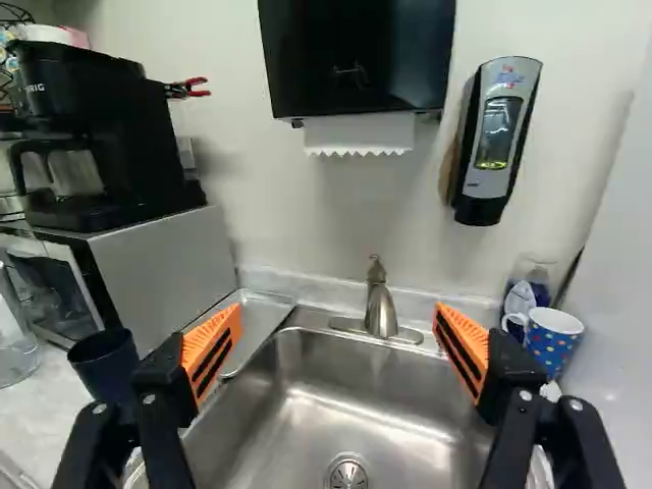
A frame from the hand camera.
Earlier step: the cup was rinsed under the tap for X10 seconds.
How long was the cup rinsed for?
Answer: X10 seconds
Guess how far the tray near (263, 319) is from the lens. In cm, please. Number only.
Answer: 69.5
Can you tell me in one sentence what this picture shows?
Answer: A gripper with orange fingertips is held over a stainless steel sink, with a coffee maker on the left, a paper towel dispenser and soap dispenser on the wall, and a patterned mug on the right.
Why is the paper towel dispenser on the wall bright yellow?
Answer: The paper towel dispenser is actually black, not yellow.
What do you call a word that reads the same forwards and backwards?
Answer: It is called a palindrome.
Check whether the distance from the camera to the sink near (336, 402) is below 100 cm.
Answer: Yes
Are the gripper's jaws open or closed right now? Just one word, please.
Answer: Open
